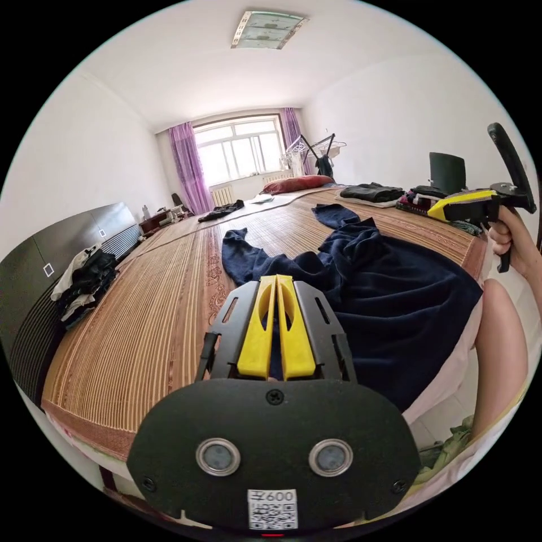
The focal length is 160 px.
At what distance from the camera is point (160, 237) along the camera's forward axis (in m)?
1.527

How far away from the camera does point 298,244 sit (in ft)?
2.126

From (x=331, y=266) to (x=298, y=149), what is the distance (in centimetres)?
452.6

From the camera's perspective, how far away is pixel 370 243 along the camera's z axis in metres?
0.449

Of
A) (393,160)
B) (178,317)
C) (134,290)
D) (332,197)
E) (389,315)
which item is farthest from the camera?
(393,160)

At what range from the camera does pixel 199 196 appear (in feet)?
14.769

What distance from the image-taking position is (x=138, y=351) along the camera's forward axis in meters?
0.323

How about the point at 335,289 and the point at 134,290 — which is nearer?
the point at 335,289

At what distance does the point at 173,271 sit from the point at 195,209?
4920 mm

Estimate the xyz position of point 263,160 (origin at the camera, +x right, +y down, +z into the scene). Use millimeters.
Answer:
(-357, -4028, 4699)

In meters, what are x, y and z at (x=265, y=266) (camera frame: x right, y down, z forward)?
(-0.027, -0.031, 0.494)

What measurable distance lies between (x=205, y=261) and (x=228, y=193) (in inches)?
200.80

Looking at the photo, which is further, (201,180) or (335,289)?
(201,180)

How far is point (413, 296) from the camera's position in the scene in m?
0.276

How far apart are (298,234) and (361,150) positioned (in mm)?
4155

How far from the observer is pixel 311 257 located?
1.395ft

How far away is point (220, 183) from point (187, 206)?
1326 millimetres

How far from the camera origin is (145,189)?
8.720ft

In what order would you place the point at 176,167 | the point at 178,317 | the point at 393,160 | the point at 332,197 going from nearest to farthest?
the point at 178,317 < the point at 332,197 < the point at 393,160 < the point at 176,167

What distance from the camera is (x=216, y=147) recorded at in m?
4.094

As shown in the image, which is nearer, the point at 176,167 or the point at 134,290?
the point at 134,290

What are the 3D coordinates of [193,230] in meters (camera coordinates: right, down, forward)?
(-0.727, -0.420, 1.318)

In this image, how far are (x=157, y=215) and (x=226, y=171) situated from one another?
3282 mm
